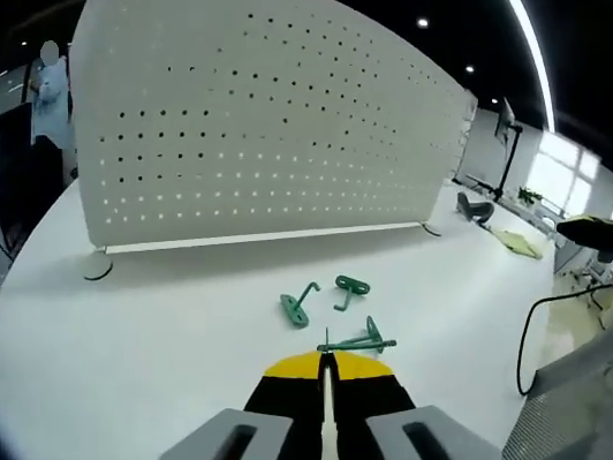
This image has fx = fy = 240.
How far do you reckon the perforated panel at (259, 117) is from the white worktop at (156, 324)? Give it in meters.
approximately 0.263 meters
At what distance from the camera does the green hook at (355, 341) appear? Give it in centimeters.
approximately 23.0 centimeters
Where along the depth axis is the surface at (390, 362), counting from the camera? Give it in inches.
approximately 8.3 inches
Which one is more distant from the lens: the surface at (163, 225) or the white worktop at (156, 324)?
the surface at (163, 225)
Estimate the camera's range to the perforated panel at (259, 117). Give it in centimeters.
approximately 27.8 centimeters
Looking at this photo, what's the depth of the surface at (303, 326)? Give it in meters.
approximately 0.241 meters
